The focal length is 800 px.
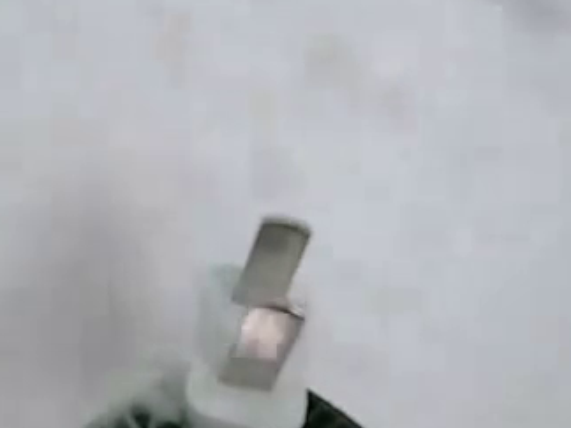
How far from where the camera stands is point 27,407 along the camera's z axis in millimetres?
152

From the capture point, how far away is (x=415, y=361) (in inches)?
6.48

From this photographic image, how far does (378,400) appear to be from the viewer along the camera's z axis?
17.0cm

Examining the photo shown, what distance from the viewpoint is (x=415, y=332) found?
0.16 meters

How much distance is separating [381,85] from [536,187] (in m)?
0.04

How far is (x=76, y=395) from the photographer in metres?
0.15

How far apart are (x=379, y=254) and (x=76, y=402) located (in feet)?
0.21

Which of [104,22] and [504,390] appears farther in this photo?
[504,390]

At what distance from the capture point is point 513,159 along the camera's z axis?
0.14m

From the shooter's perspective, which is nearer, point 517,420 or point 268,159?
point 268,159

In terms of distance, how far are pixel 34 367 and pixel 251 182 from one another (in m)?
0.06

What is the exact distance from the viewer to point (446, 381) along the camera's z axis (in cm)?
17.0

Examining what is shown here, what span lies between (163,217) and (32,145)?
24 mm

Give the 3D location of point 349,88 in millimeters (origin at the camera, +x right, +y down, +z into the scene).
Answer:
(10, -19, 127)

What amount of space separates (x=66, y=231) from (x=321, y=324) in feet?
0.17

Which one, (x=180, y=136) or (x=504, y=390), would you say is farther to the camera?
(x=504, y=390)

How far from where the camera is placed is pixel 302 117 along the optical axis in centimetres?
12.8

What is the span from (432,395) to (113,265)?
7.6 centimetres

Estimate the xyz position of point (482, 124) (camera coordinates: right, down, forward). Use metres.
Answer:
(0.032, -0.015, 0.135)

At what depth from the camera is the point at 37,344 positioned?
144 mm

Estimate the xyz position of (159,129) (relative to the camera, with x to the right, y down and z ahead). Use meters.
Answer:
(-0.020, -0.013, 0.124)
